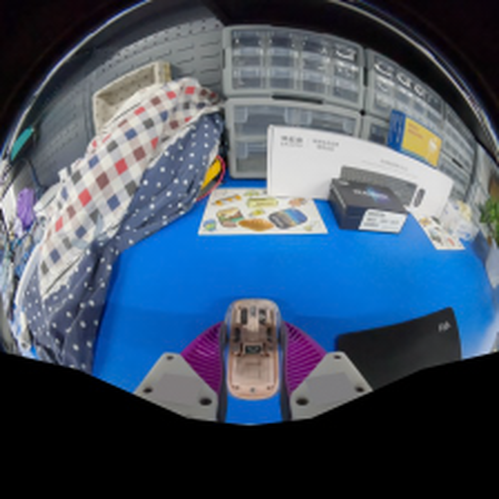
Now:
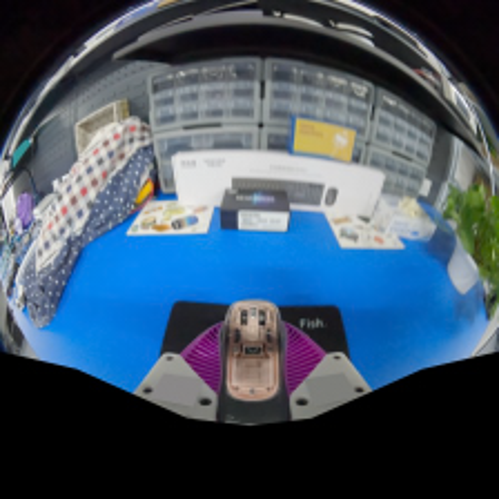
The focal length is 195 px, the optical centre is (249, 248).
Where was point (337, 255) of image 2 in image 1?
[438, 258]
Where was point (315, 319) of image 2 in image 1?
[445, 322]
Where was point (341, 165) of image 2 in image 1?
[430, 169]
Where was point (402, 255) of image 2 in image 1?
[465, 256]
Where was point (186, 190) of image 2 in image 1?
[280, 176]
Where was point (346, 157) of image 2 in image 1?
[434, 161]
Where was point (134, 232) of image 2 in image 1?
[212, 230]
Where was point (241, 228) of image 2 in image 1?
[362, 228]
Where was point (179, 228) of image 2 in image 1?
[284, 225]
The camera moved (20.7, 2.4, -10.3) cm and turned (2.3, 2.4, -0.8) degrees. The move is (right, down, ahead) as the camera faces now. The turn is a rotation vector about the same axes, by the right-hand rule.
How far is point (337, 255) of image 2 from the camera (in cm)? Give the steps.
Match in image 1: (438, 258)
Lens distortion: too large to triangulate
Estimated depth ≈ 37.4 cm
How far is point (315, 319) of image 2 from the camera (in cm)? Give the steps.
Match in image 1: (445, 322)
Lens distortion: too large to triangulate
Estimated depth ≈ 26.8 cm
